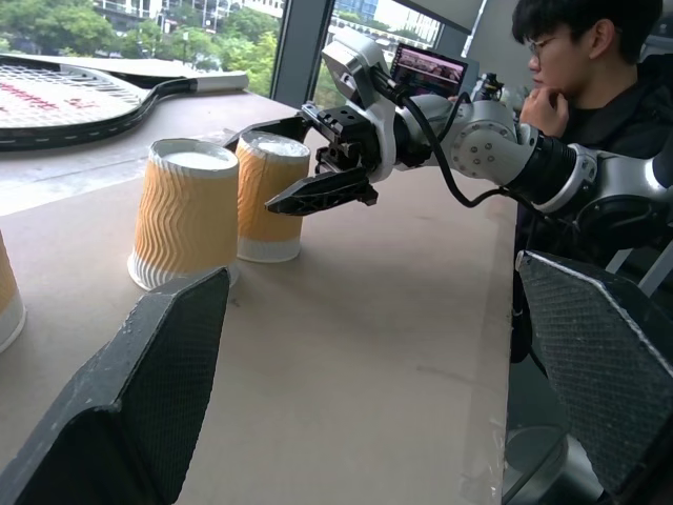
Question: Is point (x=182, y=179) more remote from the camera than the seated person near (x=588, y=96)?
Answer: No

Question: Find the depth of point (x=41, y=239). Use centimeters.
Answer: 28.1 cm

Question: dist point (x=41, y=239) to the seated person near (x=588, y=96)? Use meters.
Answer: 0.966 m

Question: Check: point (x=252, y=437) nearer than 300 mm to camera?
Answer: Yes

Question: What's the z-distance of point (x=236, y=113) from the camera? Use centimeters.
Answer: 68.5 cm

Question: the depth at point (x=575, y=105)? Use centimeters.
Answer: 86.9 cm

